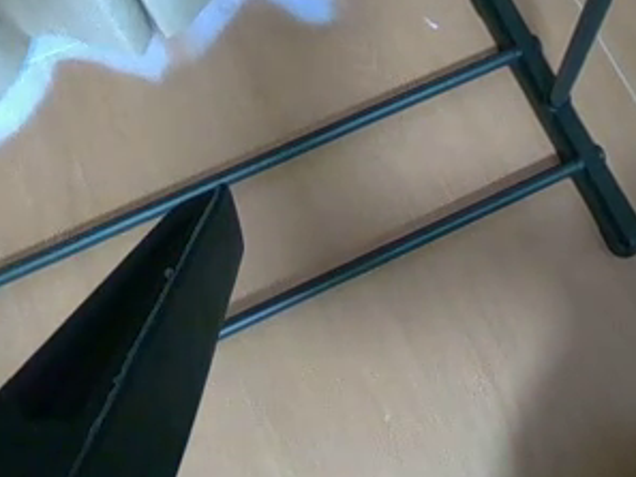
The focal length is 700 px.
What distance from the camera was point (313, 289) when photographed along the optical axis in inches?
32.93

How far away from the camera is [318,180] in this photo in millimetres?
885

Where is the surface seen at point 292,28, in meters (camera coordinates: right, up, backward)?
(-0.031, 0.282, -0.956)

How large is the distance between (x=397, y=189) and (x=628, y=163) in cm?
29.7

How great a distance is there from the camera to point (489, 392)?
30.76 inches

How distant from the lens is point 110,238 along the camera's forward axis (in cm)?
90.0

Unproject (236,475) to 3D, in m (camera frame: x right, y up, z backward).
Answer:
(-0.087, -0.264, -0.800)

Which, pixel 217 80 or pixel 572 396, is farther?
pixel 217 80

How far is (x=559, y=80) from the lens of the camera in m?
0.79

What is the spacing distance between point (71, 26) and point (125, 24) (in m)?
0.07

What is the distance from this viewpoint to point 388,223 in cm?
85.6

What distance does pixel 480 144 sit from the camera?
34.21 inches

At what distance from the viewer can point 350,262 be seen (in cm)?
84.5

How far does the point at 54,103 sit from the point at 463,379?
2.047 feet

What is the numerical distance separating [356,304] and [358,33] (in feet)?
1.22

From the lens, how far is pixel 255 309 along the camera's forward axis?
839 mm

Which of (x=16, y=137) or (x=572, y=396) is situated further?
(x=16, y=137)

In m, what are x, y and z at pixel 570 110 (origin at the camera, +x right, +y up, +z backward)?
(0.317, 0.163, -0.838)

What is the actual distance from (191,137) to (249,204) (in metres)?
0.12

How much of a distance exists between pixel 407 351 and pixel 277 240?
0.21m
